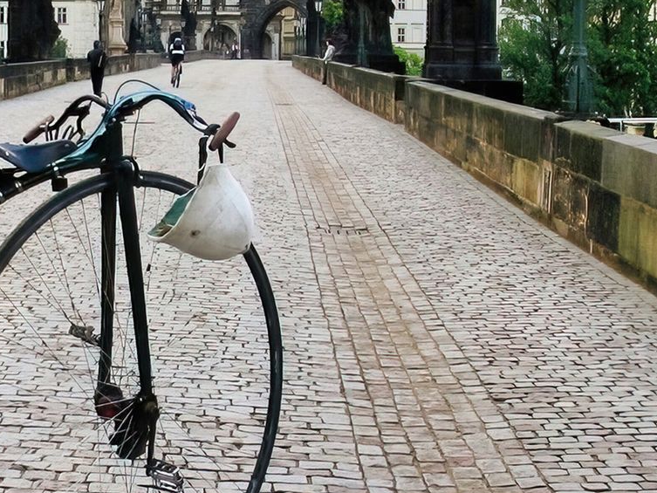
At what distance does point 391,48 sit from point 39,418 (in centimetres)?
3941

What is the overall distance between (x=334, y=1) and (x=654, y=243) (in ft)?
209

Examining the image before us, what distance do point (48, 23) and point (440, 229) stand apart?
34565 mm

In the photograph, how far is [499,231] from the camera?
37.1 feet

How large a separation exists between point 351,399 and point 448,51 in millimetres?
18621

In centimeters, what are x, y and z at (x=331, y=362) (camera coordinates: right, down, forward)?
(1, 51, 680)

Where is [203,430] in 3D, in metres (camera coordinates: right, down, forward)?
(-0.37, 0.54, 4.52)

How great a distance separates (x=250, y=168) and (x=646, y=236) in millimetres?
7739

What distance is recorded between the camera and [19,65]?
35.9 m

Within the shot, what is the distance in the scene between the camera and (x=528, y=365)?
6.79 m

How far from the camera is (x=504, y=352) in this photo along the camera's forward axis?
7.06 metres

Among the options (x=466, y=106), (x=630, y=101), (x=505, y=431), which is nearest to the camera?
(x=505, y=431)

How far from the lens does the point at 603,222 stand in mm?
9814

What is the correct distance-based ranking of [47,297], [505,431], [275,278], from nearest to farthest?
[47,297]
[505,431]
[275,278]

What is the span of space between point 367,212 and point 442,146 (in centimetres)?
591

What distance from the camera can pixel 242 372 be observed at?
15.5 ft

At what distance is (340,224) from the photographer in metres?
11.6

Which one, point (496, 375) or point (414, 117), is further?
point (414, 117)

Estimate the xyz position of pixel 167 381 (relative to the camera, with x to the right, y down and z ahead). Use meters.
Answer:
(-0.44, 0.36, 4.15)

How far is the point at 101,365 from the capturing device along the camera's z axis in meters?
3.76

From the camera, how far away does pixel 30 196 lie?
11.8 meters

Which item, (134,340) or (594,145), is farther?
(594,145)

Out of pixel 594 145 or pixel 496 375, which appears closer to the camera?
pixel 496 375
